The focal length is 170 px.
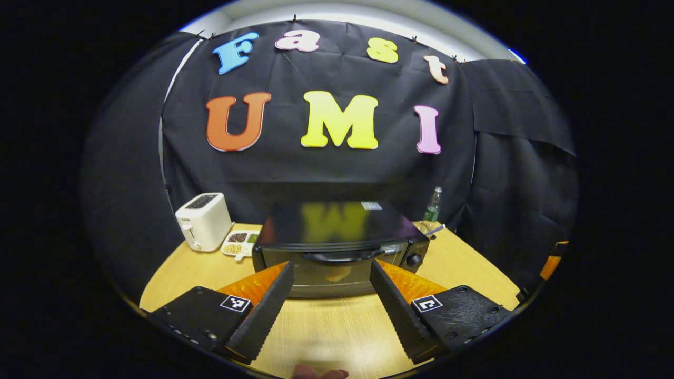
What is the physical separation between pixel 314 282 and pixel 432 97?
97.8 cm

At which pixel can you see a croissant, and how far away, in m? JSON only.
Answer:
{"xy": [338, 273], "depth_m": 0.276}

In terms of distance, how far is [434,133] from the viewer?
0.68 metres

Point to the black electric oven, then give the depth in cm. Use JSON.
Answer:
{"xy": [337, 247], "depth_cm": 24.5}

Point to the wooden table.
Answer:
(326, 331)

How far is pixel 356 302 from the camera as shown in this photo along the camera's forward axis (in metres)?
0.30

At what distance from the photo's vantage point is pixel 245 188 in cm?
64.4

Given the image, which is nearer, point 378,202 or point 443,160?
point 378,202

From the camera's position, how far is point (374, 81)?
0.61 meters

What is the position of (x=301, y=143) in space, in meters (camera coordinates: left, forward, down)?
(0.141, 0.645, -0.235)

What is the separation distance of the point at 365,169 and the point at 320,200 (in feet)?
0.82

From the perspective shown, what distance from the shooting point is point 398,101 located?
64.4 cm

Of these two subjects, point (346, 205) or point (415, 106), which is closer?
point (346, 205)

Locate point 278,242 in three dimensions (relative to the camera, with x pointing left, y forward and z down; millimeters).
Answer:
(90, 243, 85)

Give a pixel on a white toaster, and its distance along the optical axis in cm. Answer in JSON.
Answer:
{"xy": [203, 220], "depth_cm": 37.1}

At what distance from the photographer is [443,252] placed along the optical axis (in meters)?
0.45

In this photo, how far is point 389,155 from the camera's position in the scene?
0.71 meters

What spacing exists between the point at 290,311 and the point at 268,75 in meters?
0.93

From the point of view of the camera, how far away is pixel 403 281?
9.9 centimetres

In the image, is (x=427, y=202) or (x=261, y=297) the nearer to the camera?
(x=261, y=297)

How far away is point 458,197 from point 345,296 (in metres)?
0.88
